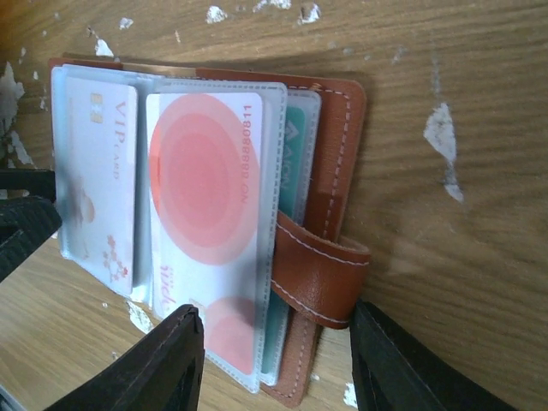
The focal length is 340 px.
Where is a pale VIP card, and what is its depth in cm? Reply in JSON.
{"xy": [94, 141], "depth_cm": 14.0}
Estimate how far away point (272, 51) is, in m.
0.10
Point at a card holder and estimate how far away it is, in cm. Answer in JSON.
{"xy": [320, 267], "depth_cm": 8.6}
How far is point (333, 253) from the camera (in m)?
0.09
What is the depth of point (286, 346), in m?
0.11
